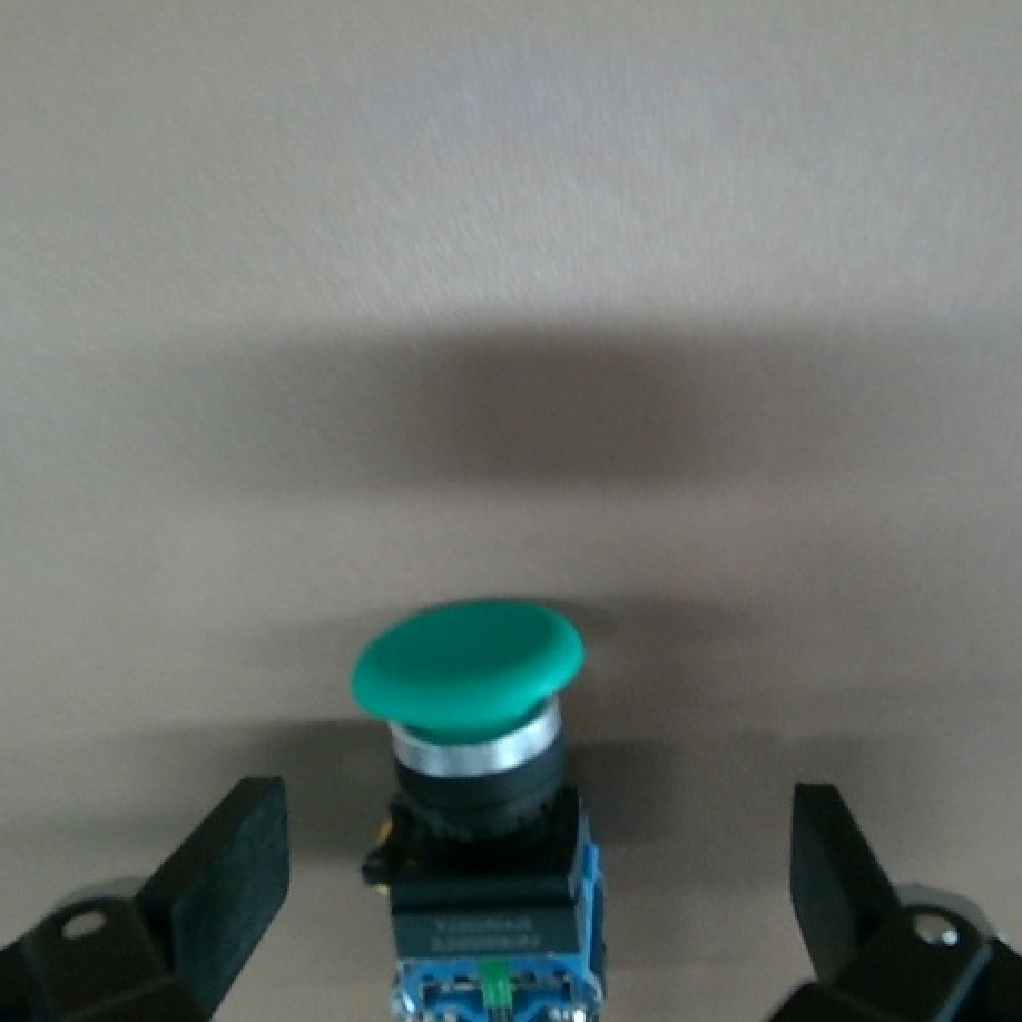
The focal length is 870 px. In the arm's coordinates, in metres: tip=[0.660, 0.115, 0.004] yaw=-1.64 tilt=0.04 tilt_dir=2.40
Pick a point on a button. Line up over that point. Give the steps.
Button: at (470, 789)
Spot straight below the gripper: (547, 804)
Gap right in the picture ≈ -0.010 m
Gap up in the picture ≈ 0.014 m
Picture right, in the arm's axes = (cos(yaw), sin(yaw)) = (cos(-1.64), sin(-1.64)) = (-0.069, -0.998)
Picture up, in the arm's axes = (-sin(yaw), cos(yaw)) = (0.998, -0.069)
Move = gap right · picture right + gap up · picture up = -0.010 · (-0.069, -0.998) + 0.014 · (0.998, -0.069) = (0.015, 0.009) m
Target = tip + move = (0.660, 0.115) + (0.015, 0.009) = (0.675, 0.124) m
Distance to move = √(0.015² + 0.009²) = 0.017 m
Lined up to begin with (within 0.02 m)? 0.017 < 0.02, so yes
